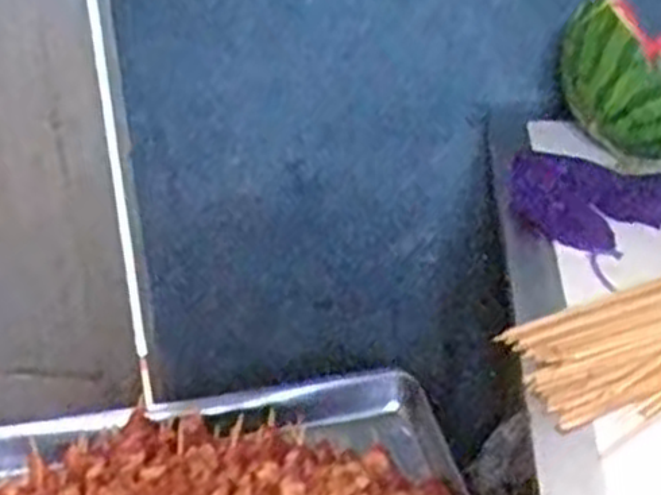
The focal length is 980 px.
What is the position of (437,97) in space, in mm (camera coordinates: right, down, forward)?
(117, -163, 1066)

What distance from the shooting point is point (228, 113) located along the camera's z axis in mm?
1094

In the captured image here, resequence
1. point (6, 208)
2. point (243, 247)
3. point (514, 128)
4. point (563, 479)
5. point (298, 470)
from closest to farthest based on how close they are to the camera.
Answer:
point (563, 479) < point (298, 470) < point (514, 128) < point (243, 247) < point (6, 208)

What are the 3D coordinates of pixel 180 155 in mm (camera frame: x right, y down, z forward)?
(-171, -105, 1123)

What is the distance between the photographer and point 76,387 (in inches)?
54.16

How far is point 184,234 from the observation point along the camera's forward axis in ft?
3.821

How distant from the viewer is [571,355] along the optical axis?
2.082 ft

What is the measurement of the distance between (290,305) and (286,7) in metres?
0.348

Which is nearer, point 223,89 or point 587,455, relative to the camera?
point 587,455

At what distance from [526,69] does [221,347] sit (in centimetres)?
48.5

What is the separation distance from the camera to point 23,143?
127.0 cm

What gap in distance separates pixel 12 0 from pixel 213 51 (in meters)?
0.285

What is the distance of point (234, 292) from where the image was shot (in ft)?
3.849

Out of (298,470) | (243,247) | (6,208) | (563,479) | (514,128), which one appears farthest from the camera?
(6,208)

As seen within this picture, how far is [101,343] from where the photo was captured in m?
1.356

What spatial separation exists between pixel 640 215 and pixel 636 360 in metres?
0.204

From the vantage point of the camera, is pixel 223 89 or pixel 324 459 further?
pixel 223 89

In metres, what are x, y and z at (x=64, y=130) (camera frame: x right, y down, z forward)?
(-0.332, -0.146, 1.231)

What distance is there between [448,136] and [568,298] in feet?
1.283

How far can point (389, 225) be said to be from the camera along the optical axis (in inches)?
44.24

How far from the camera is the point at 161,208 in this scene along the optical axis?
1.162 meters

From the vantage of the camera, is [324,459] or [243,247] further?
[243,247]

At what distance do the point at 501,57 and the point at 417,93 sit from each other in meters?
0.098
